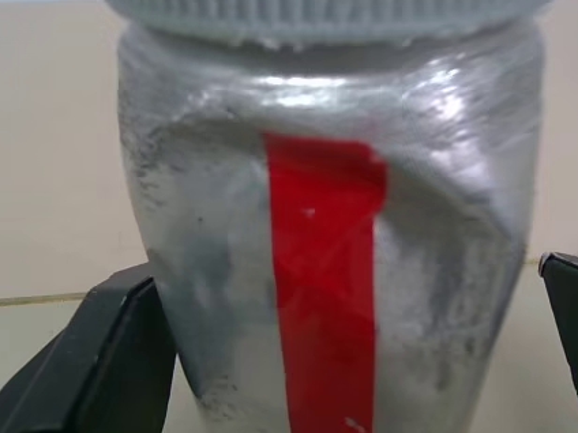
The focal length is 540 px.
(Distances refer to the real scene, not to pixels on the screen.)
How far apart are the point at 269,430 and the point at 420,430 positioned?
2.1 cm

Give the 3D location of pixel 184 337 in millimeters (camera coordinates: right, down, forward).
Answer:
(-13, 16, 69)

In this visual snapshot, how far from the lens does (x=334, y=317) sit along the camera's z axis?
61mm

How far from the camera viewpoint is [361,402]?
0.066 m

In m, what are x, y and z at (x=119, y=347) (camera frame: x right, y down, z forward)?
(-0.021, 0.017, 0.068)

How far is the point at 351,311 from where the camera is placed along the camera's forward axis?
0.197 ft

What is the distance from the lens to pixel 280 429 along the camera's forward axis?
7.0 cm

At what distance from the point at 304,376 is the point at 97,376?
25mm

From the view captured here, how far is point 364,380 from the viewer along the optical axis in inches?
2.52

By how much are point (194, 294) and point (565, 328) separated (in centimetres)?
6.4

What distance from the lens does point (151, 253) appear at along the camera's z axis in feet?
0.218

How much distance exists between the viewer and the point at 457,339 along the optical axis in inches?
2.57

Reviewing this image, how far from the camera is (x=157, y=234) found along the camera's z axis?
0.064 meters

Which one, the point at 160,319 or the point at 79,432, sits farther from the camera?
the point at 160,319

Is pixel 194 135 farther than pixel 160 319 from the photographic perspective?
No

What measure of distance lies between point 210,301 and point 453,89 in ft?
0.118

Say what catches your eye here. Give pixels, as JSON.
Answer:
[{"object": "jar", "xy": [329, 285]}]
